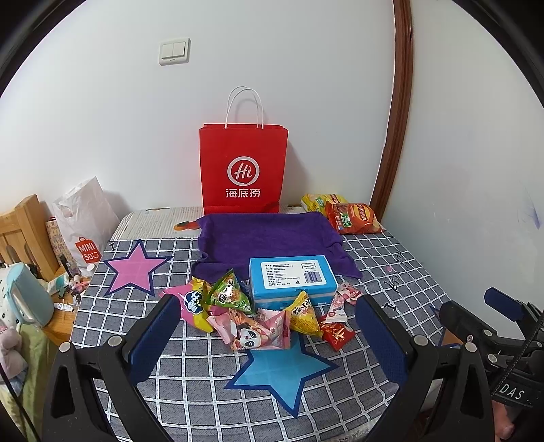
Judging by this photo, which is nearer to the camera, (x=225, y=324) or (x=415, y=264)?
(x=225, y=324)

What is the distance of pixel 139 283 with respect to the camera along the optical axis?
0.381 metres

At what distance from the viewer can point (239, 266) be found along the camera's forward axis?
0.415 metres

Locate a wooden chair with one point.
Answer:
(20, 231)

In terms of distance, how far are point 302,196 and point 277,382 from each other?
0.631 meters

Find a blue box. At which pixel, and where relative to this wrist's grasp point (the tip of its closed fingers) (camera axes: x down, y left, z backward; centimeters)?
(291,277), offset (4.0, -4.1, -24.0)

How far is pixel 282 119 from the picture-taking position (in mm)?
581

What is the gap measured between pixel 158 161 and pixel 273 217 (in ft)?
1.325

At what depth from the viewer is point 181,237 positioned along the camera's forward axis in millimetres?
527

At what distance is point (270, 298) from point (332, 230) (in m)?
0.290

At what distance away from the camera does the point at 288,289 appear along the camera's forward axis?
350 mm

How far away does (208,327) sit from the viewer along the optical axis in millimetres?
308

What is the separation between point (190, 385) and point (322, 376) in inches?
7.91

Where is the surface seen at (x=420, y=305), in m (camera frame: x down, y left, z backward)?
(0.166, -0.362, -0.381)

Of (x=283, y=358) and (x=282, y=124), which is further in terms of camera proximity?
(x=282, y=124)

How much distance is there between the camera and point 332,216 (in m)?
0.606

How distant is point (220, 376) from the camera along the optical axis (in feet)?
0.831

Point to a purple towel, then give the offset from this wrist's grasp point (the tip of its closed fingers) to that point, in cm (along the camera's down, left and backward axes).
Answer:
(269, 238), offset (-2.8, -0.2, -42.2)

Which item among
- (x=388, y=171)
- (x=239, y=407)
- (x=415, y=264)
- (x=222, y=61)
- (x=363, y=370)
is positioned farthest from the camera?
(x=388, y=171)

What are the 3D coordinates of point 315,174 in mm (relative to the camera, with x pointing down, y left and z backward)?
(-221, -169, -720)

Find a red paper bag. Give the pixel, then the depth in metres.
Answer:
(242, 166), 0.524 metres
